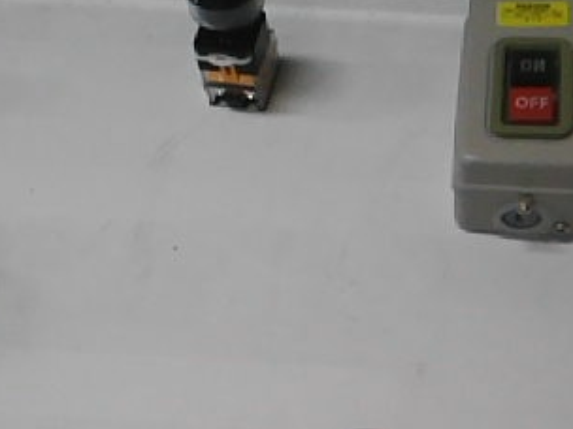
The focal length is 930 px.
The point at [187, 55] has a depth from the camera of 49 cm.
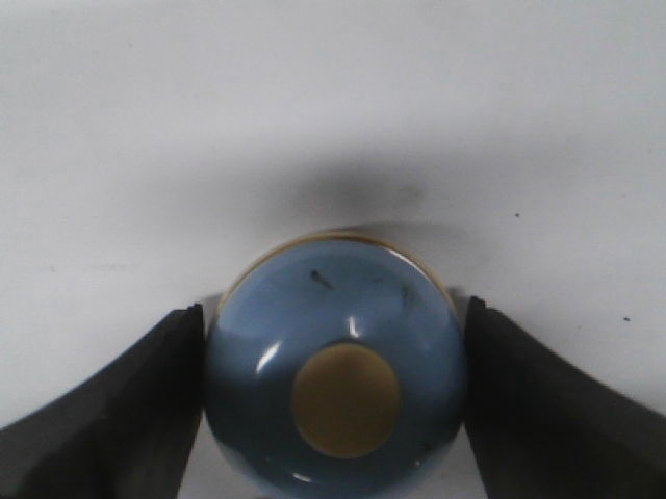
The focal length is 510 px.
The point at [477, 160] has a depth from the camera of 14 cm.
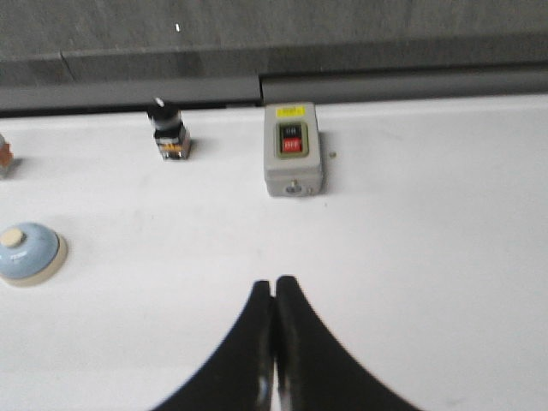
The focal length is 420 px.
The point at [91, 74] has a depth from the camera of 50 cm.
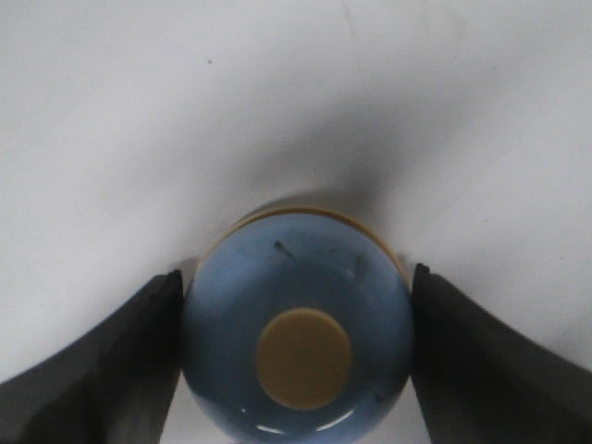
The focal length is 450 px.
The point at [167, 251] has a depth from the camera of 14 cm.
